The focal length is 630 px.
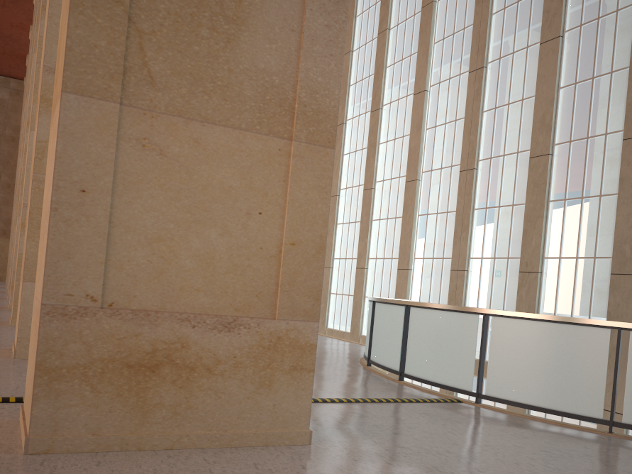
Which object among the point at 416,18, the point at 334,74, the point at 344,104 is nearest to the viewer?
the point at 334,74

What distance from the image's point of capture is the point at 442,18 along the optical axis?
24762mm

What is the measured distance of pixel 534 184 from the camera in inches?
748

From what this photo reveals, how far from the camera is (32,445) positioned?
5.97 metres

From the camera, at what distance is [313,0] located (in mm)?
7509

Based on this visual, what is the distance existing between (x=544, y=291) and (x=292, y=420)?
1306 cm

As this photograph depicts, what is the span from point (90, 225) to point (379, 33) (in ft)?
80.8

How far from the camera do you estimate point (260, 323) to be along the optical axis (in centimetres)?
708

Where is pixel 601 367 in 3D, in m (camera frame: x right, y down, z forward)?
(4.54, 2.07, 9.77)

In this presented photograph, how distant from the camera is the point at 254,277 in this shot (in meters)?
7.10

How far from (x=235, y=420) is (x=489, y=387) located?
5.87 m

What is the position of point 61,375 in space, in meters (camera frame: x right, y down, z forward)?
(-2.51, 1.36, 6.14)

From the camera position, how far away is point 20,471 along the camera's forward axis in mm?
5441

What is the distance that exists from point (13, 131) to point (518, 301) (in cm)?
4961

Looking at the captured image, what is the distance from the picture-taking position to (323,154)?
750 cm

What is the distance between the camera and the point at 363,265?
27454 millimetres

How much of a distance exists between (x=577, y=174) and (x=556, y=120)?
196 centimetres

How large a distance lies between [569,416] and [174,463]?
6.79 meters

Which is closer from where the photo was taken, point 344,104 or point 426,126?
point 426,126

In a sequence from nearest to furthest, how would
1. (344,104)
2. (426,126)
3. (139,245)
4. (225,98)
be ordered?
(139,245)
(225,98)
(426,126)
(344,104)

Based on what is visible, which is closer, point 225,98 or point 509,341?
point 225,98

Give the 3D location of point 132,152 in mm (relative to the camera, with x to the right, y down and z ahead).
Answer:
(-1875, -862, 6566)

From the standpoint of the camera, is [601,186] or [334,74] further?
[601,186]
